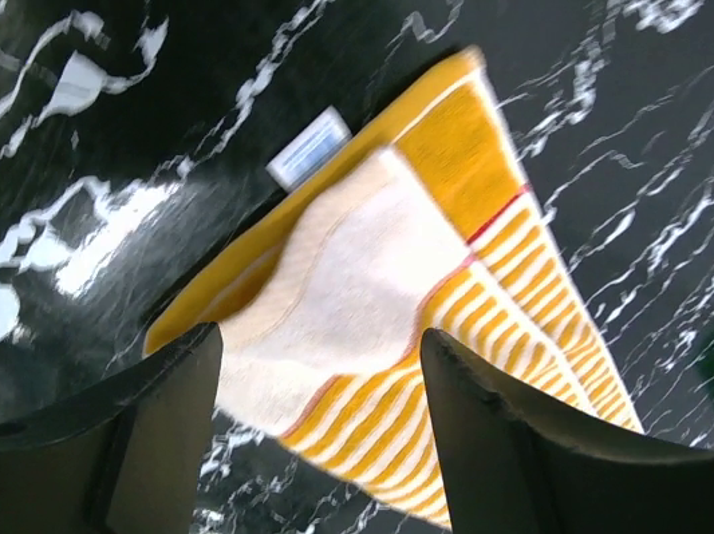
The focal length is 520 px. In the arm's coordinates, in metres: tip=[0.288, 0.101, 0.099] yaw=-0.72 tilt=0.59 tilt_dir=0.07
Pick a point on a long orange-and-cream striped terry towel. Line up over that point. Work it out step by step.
Long orange-and-cream striped terry towel: at (415, 233)
Going straight down, the gripper lands at: (232, 231)
Error right in the image: about 0.087 m
Error up in the image: about -0.011 m
Image right, in the arm's axes = (cos(yaw), sin(yaw)) = (cos(-0.72), sin(-0.72)) = (0.752, -0.659)
Image up, in the arm's axes = (-sin(yaw), cos(yaw)) = (0.659, 0.752)
Move = error right * image right + error up * image up = 0.087 * (0.752, -0.659) + (-0.011) * (0.659, 0.752) = (0.058, -0.066) m
Target = tip + move = (0.288, 0.101) + (0.058, -0.066) = (0.346, 0.035) m
Length of the move = sqrt(0.058^2 + (-0.066)^2) = 0.088 m
Lined up before moving (within 0.02 m)? 0.088 >= 0.02, so no
